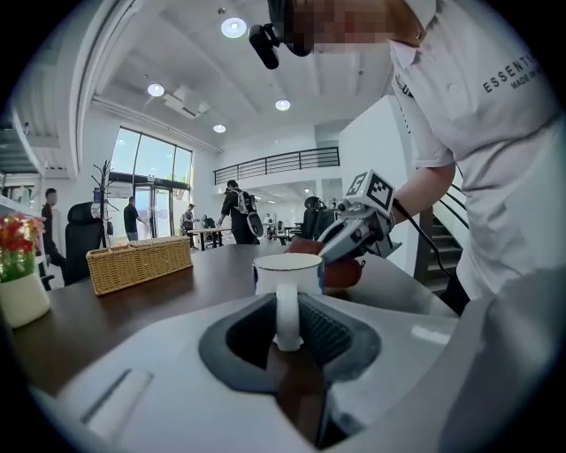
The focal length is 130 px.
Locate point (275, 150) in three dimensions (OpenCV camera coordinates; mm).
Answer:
(-322, -3087, 4946)

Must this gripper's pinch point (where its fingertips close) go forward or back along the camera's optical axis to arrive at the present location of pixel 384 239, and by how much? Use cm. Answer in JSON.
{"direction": "forward", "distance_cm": 10.3}

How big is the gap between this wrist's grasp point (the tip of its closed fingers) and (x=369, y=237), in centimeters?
18.8

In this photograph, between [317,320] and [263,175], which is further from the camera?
[263,175]

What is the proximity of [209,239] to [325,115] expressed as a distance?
589.8 centimetres

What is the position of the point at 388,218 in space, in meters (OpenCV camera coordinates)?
(0.176, -0.015, 0.189)

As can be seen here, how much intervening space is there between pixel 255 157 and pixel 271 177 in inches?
48.65

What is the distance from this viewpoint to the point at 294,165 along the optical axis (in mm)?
4822

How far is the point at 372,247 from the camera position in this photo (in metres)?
0.218

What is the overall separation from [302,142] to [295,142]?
0.251 m

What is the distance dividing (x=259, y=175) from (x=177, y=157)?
3624 mm

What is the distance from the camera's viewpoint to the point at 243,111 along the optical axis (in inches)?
161.26

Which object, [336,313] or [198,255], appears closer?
[336,313]

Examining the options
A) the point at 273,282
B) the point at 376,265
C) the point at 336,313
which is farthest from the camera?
the point at 376,265

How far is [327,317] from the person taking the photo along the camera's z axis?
6.6 centimetres

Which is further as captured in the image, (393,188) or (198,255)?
(198,255)

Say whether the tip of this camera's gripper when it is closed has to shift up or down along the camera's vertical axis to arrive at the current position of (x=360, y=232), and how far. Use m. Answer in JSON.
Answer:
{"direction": "up", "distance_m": 0.045}

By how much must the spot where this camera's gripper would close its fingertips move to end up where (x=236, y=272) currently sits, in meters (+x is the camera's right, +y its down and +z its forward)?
(-0.138, 0.074, 0.240)

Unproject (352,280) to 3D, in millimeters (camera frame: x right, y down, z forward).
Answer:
(115, 90, 200)

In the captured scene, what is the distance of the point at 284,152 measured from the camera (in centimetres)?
485.2

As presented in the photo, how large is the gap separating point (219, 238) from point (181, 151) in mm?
4762

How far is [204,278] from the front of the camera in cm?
30.4

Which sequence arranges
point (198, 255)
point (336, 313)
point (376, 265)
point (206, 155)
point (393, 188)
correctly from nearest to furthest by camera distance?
1. point (336, 313)
2. point (393, 188)
3. point (376, 265)
4. point (198, 255)
5. point (206, 155)

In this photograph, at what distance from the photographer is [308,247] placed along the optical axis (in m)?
0.223

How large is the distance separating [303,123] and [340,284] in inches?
234.25

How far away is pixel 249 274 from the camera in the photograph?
33.4cm

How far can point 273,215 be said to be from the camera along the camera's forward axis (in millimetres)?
5915
